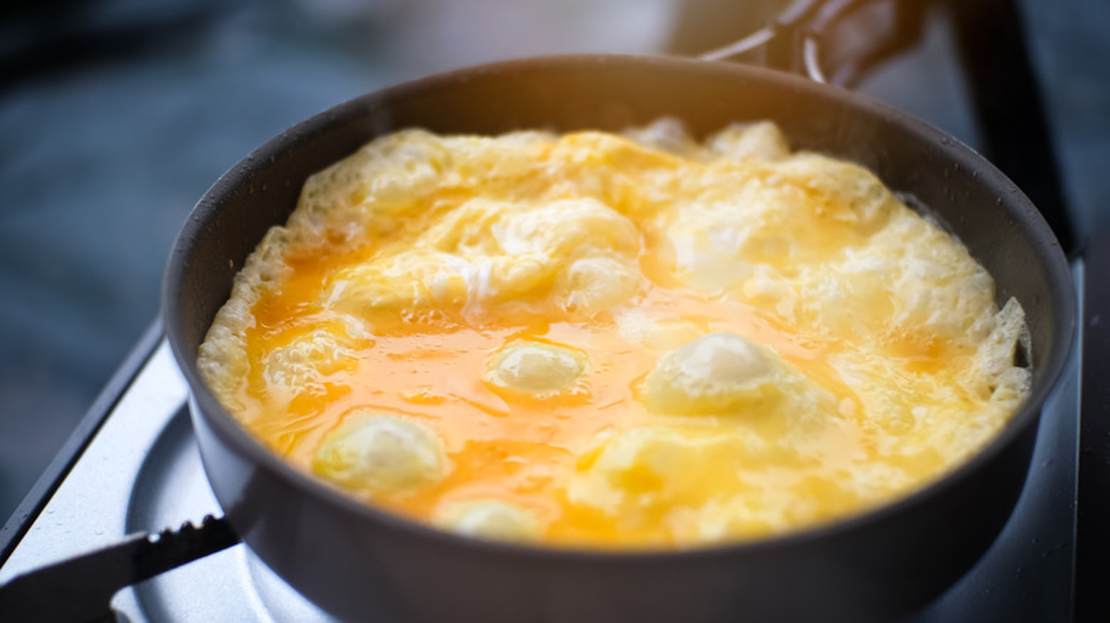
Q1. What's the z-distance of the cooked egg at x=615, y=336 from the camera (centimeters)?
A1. About 34.3 cm

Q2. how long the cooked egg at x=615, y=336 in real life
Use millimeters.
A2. About 179 mm

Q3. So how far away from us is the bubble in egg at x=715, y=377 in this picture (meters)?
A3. About 0.310 m

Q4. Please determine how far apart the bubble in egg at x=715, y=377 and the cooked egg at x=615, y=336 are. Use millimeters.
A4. About 38 mm

